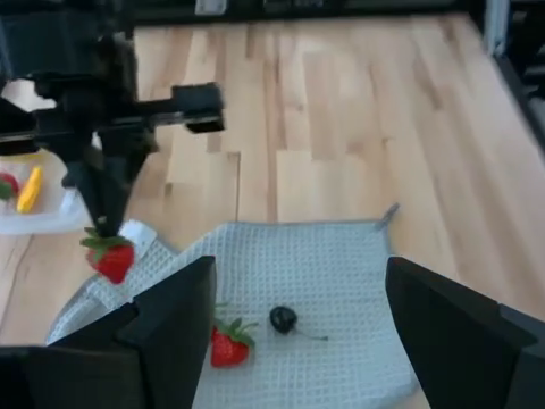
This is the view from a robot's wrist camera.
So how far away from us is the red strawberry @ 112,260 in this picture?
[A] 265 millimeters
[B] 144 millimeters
[A]
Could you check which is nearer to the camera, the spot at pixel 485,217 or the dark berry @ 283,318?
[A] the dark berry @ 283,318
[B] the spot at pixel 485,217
[A]
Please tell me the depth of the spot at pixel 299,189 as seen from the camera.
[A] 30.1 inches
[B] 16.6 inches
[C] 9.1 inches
[B]
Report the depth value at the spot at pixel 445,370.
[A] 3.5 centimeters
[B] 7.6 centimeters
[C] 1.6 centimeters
[B]
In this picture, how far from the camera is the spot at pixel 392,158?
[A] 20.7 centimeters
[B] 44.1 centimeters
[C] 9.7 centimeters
[B]
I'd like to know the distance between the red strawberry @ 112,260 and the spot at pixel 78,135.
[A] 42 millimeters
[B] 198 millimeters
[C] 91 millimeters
[C]
